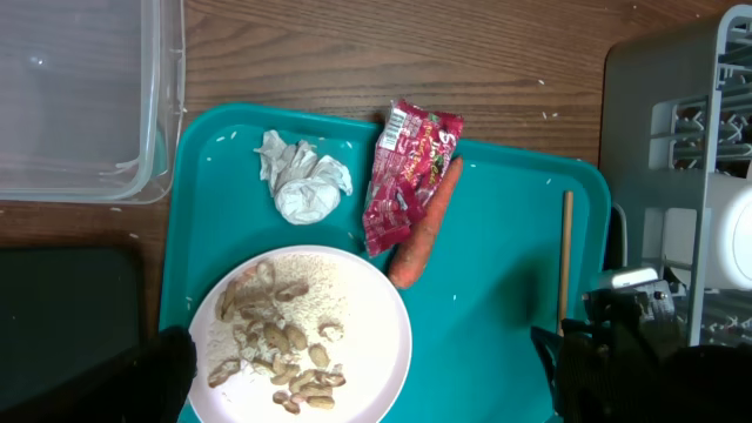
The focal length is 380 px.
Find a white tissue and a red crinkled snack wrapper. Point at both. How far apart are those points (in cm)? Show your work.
White tissue: at (307, 180), depth ≈ 29.8 cm
Red crinkled snack wrapper: at (418, 139), depth ≈ 31.8 cm
Difference in the image plane ≈ 9.6 cm
Depth difference = 31.8 − 29.8 = 2.0 cm
Distance = √(difference in the image plane² + depth difference²) = √(9.6² + 2.0²) = 9.8 cm
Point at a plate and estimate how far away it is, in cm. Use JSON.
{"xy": [374, 350], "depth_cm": 34.3}
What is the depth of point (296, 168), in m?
0.298
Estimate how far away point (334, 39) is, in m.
0.327
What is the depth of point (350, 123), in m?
0.319
